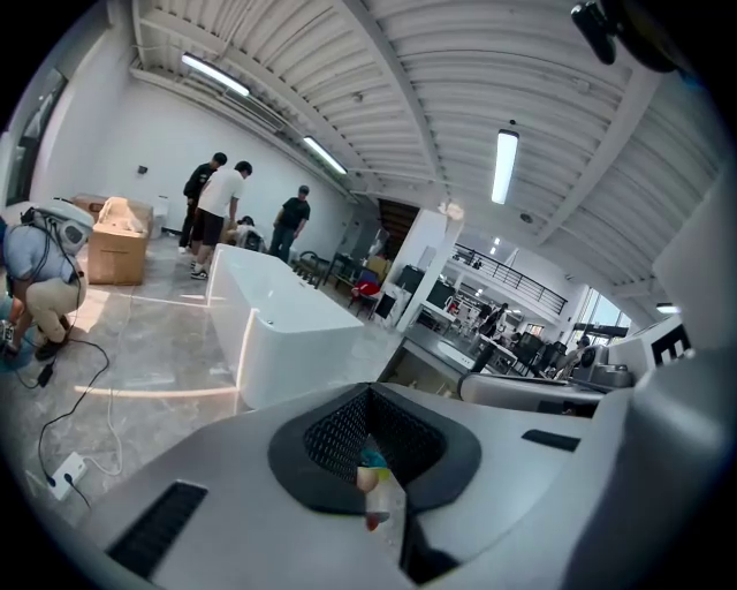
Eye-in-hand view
- Tell me how far into the scene point (404, 202) sits, measured from the camera. In cm, please.
- 377 centimetres.
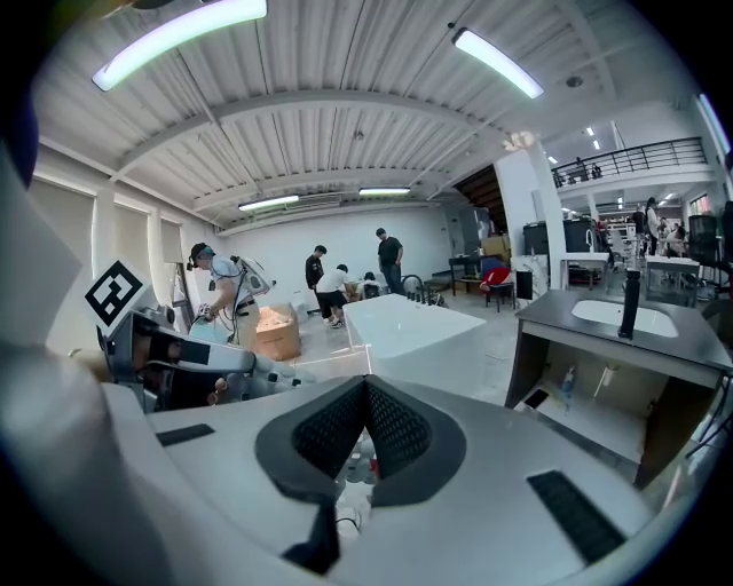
- Tell me how far into the scene point (425, 247) sits, measured from the camera. In cm, please.
- 498 centimetres.
